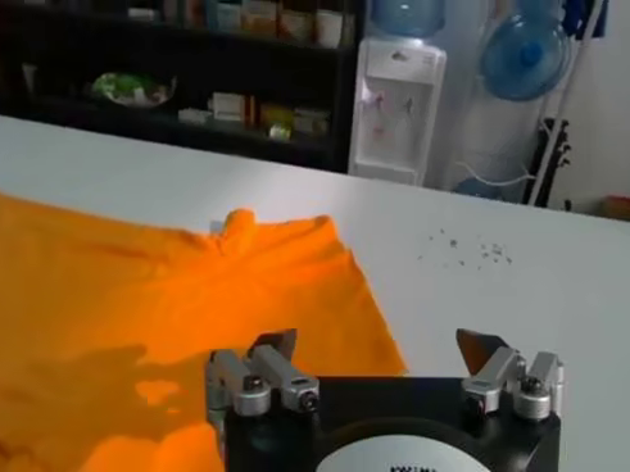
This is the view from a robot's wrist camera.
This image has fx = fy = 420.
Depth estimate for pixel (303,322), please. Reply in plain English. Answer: Pixel (303,322) sits 0.4 m from the camera.
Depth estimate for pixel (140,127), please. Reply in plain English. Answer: Pixel (140,127) sits 2.2 m from the camera.
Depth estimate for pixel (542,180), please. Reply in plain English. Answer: Pixel (542,180) sits 1.5 m from the camera.
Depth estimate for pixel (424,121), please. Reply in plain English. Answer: Pixel (424,121) sits 1.5 m from the camera.
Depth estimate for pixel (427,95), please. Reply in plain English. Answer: Pixel (427,95) sits 1.5 m from the camera.
